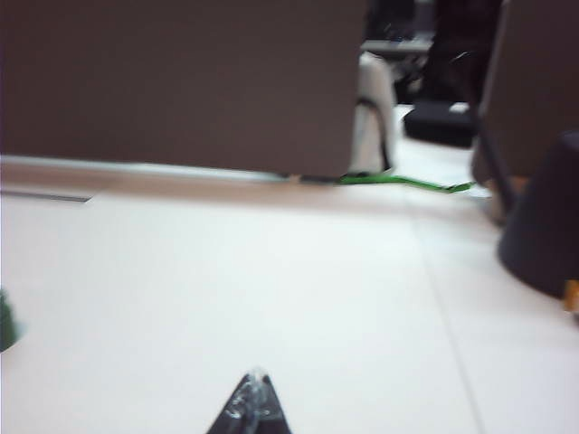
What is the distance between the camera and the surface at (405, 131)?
1.086 meters
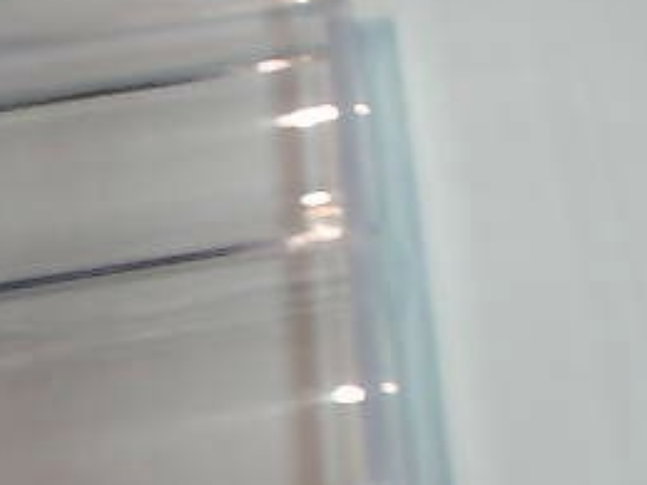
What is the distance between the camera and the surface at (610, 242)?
0.149 meters
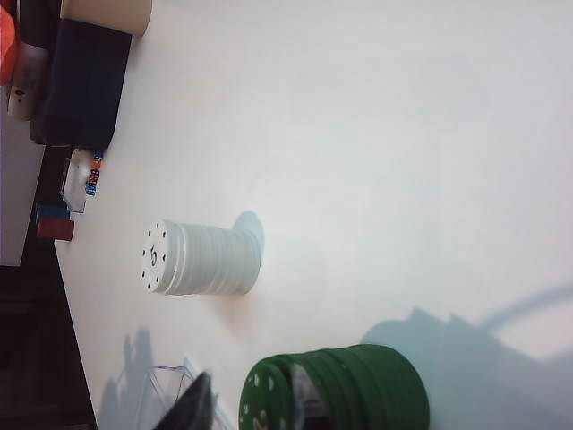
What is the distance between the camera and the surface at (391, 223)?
0.160 meters
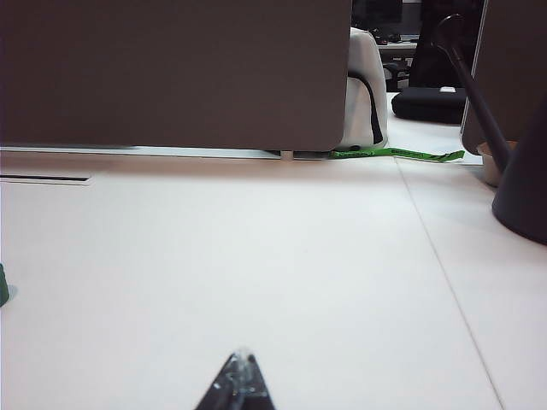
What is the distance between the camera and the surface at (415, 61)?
3.210 meters
